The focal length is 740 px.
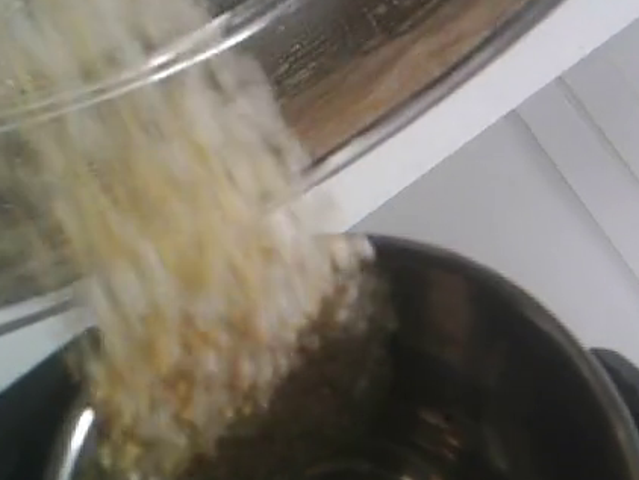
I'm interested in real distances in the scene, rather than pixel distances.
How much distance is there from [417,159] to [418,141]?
2.8cm

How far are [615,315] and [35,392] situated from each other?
0.904 metres

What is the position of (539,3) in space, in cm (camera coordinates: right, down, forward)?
(4.8, -5.1, 16.0)

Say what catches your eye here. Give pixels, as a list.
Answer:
- tilted steel cup [530,352]
- grains [168,244]

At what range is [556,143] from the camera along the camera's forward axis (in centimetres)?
93.8

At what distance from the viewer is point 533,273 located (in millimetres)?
939

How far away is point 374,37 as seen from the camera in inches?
6.91

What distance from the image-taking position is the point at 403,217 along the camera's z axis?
1.005 metres

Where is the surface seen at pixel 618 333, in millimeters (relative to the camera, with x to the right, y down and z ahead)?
(364, 114, 895)

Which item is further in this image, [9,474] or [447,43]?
[447,43]

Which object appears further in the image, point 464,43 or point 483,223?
point 483,223

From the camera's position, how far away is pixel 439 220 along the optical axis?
988 mm

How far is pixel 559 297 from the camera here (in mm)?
926

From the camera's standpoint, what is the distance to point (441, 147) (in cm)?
42.9

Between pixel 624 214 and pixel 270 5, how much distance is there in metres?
0.820

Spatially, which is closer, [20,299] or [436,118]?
[20,299]

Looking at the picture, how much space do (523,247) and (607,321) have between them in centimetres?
13.7

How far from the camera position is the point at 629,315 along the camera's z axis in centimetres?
89.3
